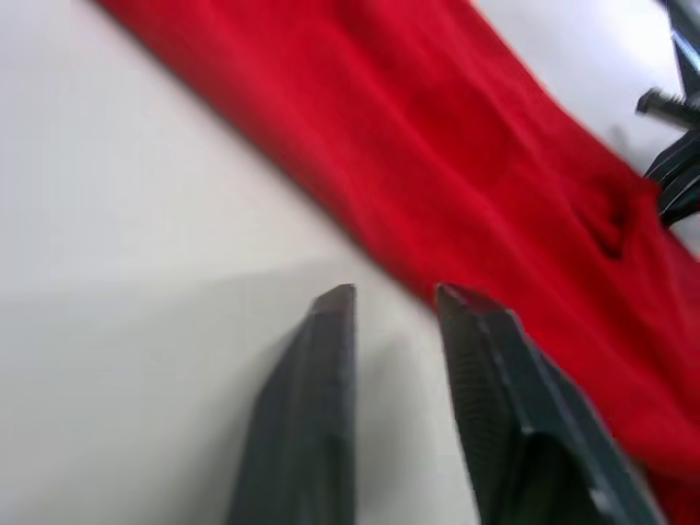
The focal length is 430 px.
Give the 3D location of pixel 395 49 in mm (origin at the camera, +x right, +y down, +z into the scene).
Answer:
(15, -72, 145)

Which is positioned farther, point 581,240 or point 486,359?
point 581,240

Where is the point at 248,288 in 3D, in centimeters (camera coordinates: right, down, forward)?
(-2.4, 0.6, 10.0)

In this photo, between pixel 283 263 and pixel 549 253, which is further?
pixel 549 253

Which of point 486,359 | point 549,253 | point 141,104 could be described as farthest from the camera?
point 549,253

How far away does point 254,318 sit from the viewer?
97 millimetres

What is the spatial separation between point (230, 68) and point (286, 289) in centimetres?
6.0

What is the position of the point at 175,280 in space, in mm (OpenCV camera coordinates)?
(-37, 4, 91)

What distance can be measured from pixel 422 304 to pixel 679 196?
0.171m

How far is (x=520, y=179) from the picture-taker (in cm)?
15.5

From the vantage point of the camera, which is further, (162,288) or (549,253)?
(549,253)

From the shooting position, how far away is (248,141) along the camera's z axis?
11.2 cm

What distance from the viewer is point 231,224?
0.104 metres

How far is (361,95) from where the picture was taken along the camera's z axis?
13.1cm

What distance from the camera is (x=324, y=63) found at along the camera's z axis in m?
0.129

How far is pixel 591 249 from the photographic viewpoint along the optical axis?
0.519 ft

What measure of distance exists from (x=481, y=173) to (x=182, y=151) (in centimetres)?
9.8

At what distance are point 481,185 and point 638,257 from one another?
3.19 inches

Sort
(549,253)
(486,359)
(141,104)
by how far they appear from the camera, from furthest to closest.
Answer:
(549,253), (141,104), (486,359)

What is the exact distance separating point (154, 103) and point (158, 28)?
2.1 centimetres

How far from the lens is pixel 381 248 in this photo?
0.383ft

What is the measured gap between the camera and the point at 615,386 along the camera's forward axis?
0.136 m

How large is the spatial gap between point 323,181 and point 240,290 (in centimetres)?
3.7
